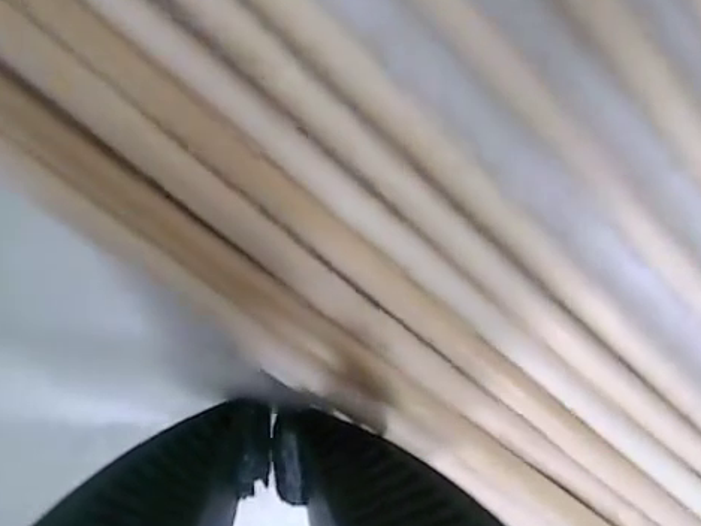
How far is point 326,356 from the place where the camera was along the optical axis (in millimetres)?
110

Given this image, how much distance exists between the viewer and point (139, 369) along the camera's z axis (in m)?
0.112

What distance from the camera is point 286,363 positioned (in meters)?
0.110

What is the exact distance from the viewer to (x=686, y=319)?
110 millimetres

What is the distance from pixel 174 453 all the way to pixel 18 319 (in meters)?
0.034

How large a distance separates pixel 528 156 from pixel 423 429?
0.166 feet

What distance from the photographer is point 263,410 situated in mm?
114

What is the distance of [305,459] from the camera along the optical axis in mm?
106

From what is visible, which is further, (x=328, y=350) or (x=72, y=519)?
(x=328, y=350)

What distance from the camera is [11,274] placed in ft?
0.335

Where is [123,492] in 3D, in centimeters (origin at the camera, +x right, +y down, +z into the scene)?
(-3.1, 3.1, 9.0)

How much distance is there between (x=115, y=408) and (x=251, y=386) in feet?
0.082

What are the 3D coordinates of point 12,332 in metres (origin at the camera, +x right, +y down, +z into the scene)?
(-0.055, 0.011, 0.108)

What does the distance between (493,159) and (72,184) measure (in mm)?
59

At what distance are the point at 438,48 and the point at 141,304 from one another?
0.058m

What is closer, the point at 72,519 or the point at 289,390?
the point at 72,519

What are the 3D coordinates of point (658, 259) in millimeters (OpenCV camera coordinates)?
(47, -1, 105)

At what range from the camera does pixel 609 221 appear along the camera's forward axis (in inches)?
3.99

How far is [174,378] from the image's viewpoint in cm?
11.3
